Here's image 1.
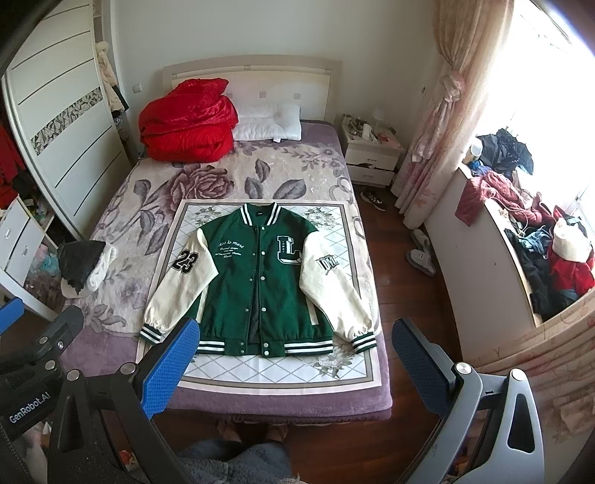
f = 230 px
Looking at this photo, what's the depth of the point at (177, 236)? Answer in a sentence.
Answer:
The range from the camera to the point at (177, 236) is 1.016 meters.
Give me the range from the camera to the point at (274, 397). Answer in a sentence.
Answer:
In camera coordinates, the point at (274, 397) has a depth of 0.677 meters.
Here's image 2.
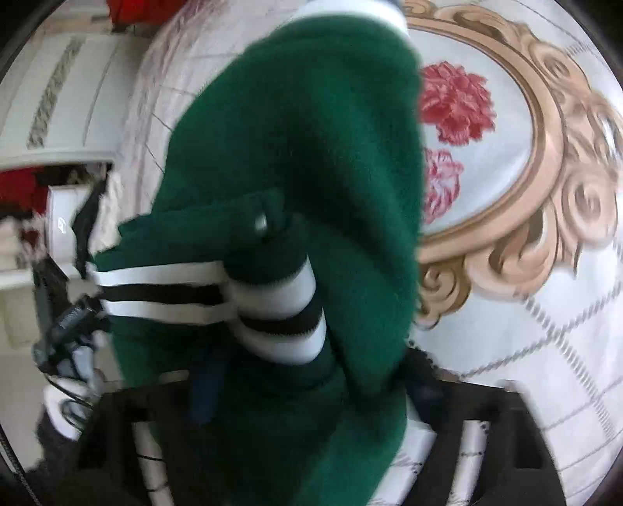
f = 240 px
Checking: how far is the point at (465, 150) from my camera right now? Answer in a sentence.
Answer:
As far as I can tell, the point at (465, 150) is 0.115 meters from the camera.
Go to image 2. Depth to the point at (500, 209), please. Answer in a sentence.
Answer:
Looking through the camera, the point at (500, 209) is about 0.110 meters away.
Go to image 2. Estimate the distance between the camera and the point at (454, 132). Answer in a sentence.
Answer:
The distance between the lens and the point at (454, 132) is 0.117 meters.
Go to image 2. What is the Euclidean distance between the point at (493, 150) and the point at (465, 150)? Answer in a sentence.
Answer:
The 3D distance between the point at (493, 150) and the point at (465, 150) comes to 0.020 meters.
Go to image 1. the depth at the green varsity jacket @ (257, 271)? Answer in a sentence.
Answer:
Along the camera's viewing axis, the green varsity jacket @ (257, 271) is 0.944 meters out.
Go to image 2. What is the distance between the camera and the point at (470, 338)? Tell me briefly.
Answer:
The scene depth at the point at (470, 338) is 0.122 meters.
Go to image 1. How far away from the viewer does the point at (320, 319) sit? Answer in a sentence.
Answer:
In camera coordinates, the point at (320, 319) has a depth of 0.854 meters.
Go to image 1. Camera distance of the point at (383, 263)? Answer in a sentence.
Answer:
The estimated depth of the point at (383, 263) from the camera is 1.604 meters.
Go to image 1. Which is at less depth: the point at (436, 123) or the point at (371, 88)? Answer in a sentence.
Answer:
Of the point at (436, 123) and the point at (371, 88), the shallower in depth is the point at (436, 123).
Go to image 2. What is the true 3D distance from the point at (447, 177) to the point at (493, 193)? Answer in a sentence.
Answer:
The distance of the point at (447, 177) from the point at (493, 193) is about 0.032 meters.
